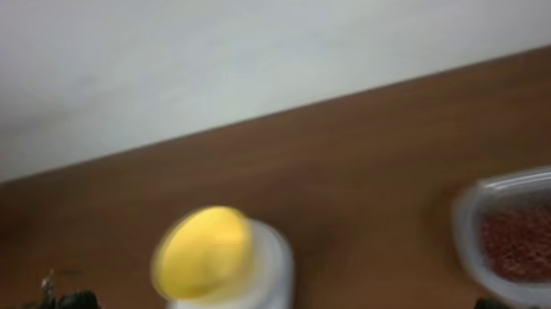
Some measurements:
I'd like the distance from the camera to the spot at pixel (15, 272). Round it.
0.68 metres
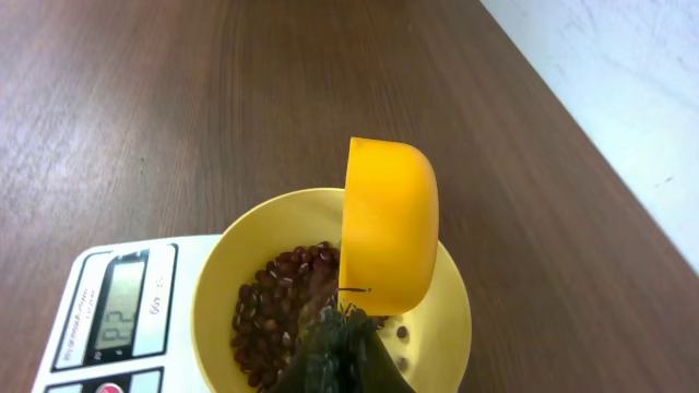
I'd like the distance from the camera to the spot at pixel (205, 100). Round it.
0.35 metres
